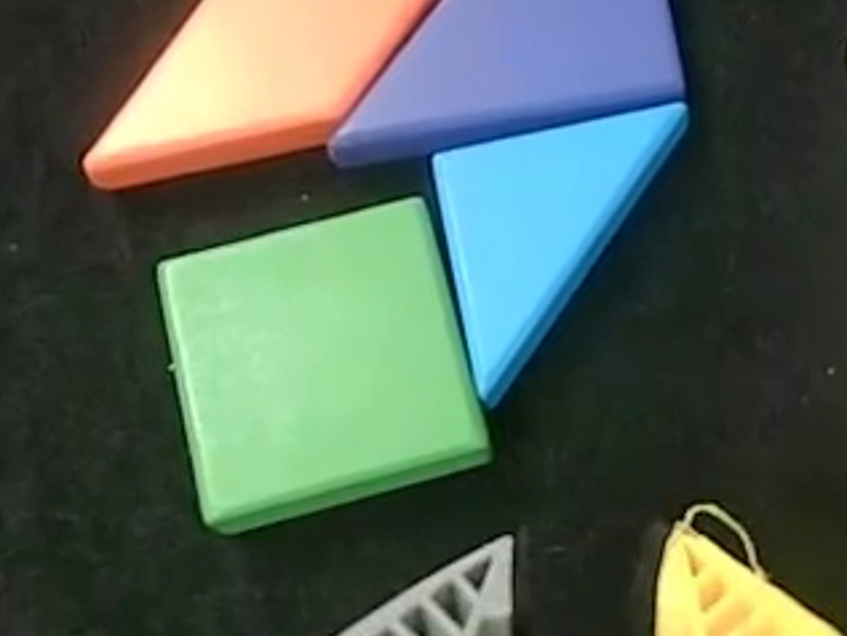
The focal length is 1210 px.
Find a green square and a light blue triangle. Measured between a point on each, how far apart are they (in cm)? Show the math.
Green square: at (316, 338), depth ≈ 14.6 cm
Light blue triangle: at (530, 204), depth ≈ 15.1 cm
Difference in the image plane ≈ 3.1 cm
Depth difference = 15.1 - 14.6 = 0.5 cm
Straight-line distance = √(difference in the image plane² + depth difference²) = √(3.1² + 0.5²) = 3.1 cm
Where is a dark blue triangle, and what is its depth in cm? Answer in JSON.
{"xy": [554, 33], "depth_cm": 15.6}
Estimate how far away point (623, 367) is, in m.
0.156
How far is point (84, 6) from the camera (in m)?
0.167
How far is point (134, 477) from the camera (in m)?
0.152
